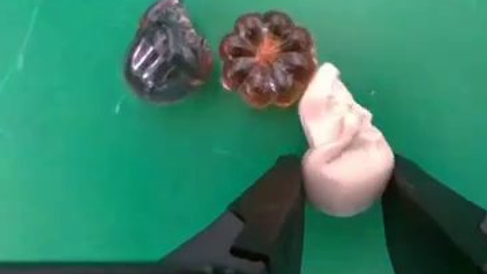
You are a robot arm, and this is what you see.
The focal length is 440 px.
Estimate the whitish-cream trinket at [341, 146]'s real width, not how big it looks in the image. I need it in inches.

0.7 in

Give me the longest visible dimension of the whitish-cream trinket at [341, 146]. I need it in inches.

1.2 in

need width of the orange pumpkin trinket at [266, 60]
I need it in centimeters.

2.3 cm

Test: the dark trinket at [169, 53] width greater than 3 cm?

nope

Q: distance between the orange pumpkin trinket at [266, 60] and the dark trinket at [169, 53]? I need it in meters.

0.022 m

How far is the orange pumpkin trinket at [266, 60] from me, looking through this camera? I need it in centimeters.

10.3 cm

